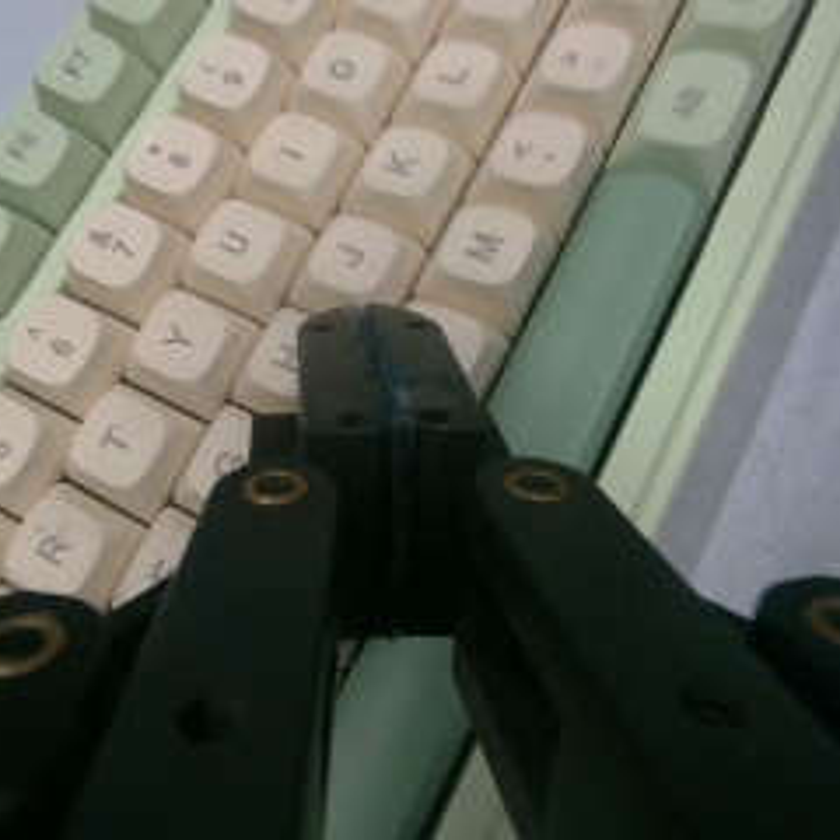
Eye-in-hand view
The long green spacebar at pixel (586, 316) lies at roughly 13.2 cm from the camera.
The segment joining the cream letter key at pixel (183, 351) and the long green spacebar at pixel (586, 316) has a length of 7.2 cm.
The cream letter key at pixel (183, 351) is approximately 2.0 cm in width.
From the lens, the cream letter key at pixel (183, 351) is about 14.1 cm away.
